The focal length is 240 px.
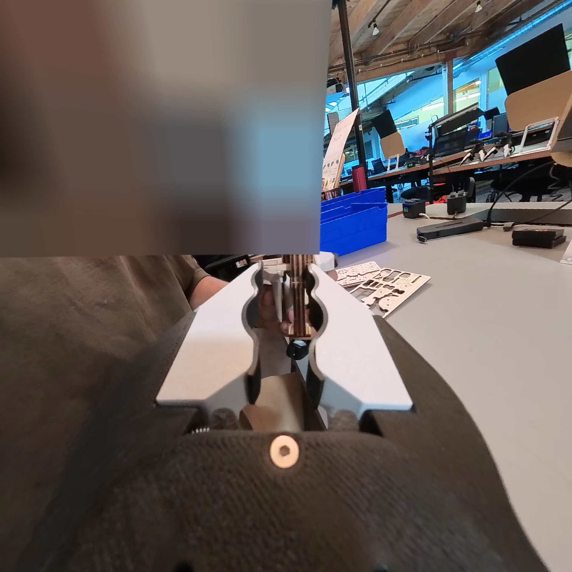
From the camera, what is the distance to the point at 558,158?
15.48 inches

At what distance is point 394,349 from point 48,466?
18.4 centimetres

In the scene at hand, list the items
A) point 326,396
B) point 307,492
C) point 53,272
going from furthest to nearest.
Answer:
point 53,272
point 326,396
point 307,492

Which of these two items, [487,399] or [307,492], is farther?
[487,399]

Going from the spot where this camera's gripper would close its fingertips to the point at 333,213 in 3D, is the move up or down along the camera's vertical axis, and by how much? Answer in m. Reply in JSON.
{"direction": "up", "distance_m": 0.234}

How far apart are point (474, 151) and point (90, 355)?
256.0cm

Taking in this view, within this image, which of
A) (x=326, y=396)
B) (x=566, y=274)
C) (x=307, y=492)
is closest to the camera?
(x=307, y=492)

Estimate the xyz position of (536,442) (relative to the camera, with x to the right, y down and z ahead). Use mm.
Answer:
(178, 111, 171)

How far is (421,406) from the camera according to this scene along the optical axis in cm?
6.2

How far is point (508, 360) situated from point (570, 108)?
1.467 feet

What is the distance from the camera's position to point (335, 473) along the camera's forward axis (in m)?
0.047

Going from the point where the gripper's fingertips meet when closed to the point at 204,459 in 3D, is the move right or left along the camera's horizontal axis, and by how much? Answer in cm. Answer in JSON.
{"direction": "left", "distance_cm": 1.6}

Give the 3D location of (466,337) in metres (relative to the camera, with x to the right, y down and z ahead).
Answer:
(0.208, 0.059, 0.277)

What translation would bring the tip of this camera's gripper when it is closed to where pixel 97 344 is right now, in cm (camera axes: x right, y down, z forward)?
(-13.9, 5.8, 2.5)

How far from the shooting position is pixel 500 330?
0.273 m

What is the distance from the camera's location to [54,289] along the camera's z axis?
16.8 centimetres

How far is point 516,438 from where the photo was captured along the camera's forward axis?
176mm

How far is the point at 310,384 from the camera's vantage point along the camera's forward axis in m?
0.077

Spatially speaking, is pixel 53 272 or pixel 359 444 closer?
pixel 359 444

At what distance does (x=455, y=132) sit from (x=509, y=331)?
3.471 metres

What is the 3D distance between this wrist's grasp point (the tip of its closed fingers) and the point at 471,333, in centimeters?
26.1

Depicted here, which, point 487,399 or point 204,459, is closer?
point 204,459

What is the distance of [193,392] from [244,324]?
0.029 meters

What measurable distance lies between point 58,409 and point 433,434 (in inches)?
7.56

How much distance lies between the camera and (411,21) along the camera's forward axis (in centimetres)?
465.2

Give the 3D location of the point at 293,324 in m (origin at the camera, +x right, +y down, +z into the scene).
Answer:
(0.005, 0.028, 0.176)

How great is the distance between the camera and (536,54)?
1276 mm
